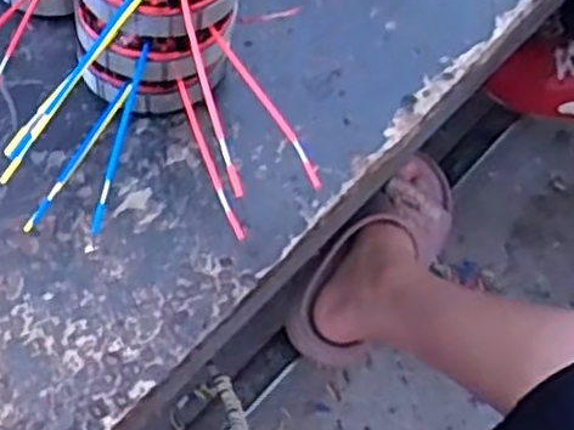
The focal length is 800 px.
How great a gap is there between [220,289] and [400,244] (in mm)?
398

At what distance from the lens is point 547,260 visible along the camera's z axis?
1.072 meters

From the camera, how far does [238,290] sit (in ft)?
1.344

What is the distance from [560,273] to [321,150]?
0.678m

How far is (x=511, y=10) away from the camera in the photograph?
52.9 cm

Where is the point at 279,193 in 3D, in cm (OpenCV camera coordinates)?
(-0.7, -1.2, 44.2)

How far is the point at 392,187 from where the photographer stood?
0.843 meters

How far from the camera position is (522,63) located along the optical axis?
96.9 cm

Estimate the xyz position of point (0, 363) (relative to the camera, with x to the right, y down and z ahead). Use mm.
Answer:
(-136, 72, 373)

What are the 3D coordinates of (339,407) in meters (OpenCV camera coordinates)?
(0.048, 0.208, 0.952)

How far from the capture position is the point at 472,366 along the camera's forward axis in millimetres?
660

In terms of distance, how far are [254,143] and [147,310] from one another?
116mm

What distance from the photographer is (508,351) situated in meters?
0.630

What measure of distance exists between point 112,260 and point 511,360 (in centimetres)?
33.1

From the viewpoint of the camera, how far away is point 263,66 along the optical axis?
0.490m

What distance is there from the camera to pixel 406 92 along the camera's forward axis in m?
0.488

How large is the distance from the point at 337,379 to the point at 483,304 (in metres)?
0.333
